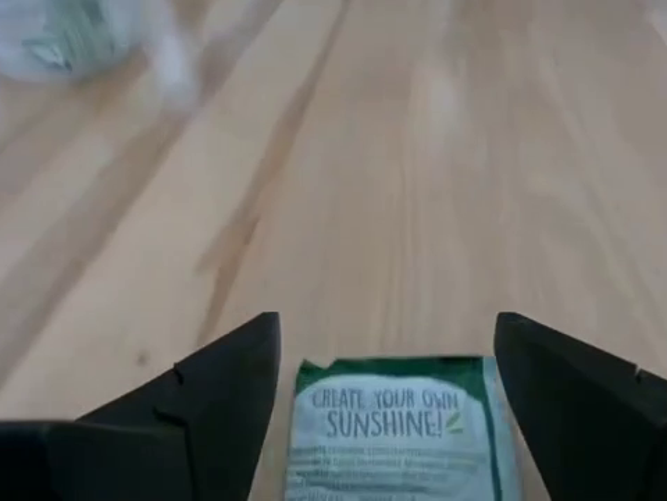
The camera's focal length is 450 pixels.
Check whether the flat packet near [392, 423] lies at a greater depth than point [3, 316]. -> No.
distance camera point [110, 228] -> 17.5 centimeters.
Find the depth of point [47, 305]. -> 14.7 centimeters.
depth from camera for point [448, 252] -> 16.2 centimeters.
Depth of point [434, 369] from the viewer? -> 12.1 centimeters.
What's the depth of point [353, 234] in this frame? -> 16.9 centimeters.
